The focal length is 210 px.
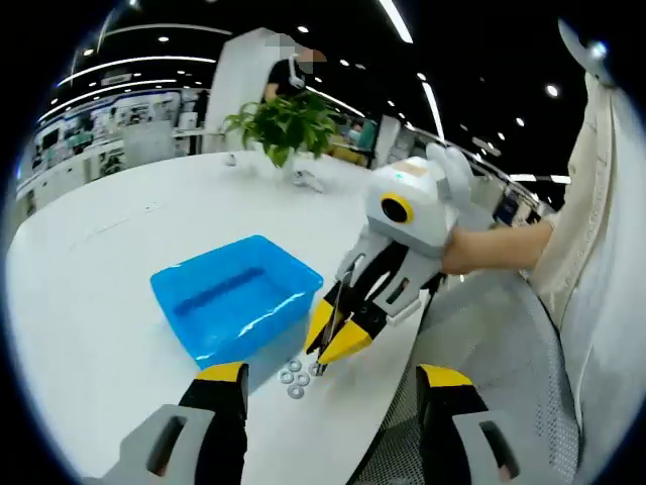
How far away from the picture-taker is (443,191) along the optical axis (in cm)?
13.3

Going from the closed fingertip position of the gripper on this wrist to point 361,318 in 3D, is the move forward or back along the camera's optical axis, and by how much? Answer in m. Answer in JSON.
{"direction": "forward", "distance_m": 0.047}

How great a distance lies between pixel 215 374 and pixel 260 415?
10.1 cm

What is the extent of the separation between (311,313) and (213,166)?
0.768 m

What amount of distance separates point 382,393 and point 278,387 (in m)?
0.110

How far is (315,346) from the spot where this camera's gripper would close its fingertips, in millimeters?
62

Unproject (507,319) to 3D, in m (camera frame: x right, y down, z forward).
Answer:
(0.219, 0.073, 0.199)

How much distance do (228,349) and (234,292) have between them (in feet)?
0.363

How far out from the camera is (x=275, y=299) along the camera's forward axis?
10.37 inches

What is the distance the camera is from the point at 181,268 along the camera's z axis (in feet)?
0.614

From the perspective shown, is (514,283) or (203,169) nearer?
(514,283)

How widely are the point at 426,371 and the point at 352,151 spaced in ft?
6.011

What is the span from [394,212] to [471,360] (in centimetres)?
20.8

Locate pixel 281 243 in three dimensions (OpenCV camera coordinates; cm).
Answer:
(-9.8, -3.6, 37.9)

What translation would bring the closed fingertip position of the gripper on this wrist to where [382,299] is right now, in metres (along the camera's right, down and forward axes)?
(0.034, -0.029, 0.049)

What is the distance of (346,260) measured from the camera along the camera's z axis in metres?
0.195

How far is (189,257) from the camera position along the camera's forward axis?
0.274 m

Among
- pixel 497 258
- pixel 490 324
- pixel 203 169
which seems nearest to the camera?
pixel 497 258

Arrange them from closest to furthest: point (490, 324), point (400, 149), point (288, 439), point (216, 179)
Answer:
point (288, 439) < point (490, 324) < point (216, 179) < point (400, 149)

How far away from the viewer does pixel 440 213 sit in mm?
135

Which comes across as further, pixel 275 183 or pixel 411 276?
pixel 275 183

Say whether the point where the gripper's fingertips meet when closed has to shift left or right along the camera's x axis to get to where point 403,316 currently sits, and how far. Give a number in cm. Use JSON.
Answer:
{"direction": "right", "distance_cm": 5.1}

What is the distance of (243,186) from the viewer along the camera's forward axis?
56.7 cm

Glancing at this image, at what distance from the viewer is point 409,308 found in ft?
0.516

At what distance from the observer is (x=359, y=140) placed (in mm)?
1603

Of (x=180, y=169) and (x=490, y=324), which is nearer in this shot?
(x=490, y=324)

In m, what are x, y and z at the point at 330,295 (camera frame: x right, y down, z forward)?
(-0.004, 0.029, 0.183)
